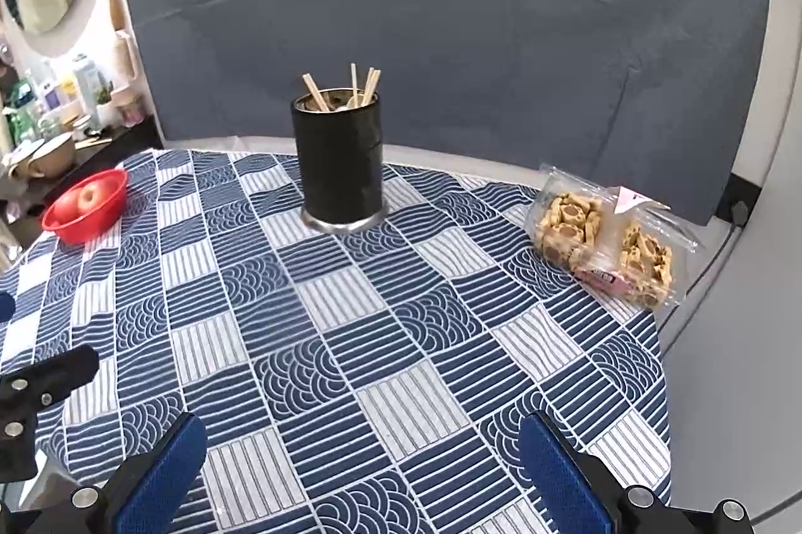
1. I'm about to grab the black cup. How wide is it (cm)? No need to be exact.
Roughly 10 cm.
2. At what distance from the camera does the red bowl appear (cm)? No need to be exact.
Roughly 50 cm.
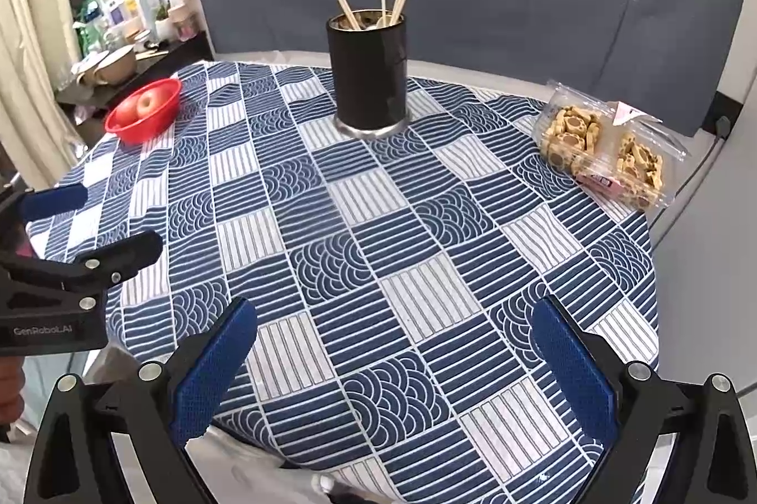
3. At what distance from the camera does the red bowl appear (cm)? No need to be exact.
Roughly 49 cm.
